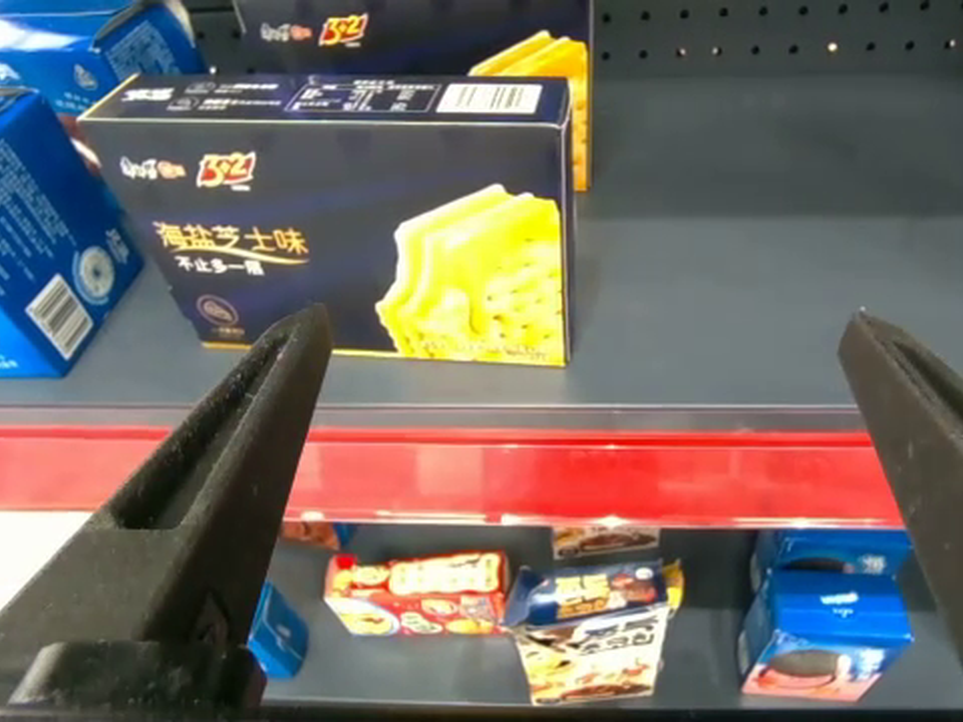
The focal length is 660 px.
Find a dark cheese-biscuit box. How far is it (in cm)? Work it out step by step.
Position in the image: (364, 221)
Edges: (129, 214), (573, 223)
Apparent size = √((573 − 129)² + (223 − 214)²) = 444 px
Real size ≈ 15.8 cm
Distance from the camera = focal length × real size ÷ apparent size = 660 × 15.8 ÷ 444 = 23.5 cm
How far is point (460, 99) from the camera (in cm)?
20.5
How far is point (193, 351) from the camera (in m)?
0.281
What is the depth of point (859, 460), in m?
0.244
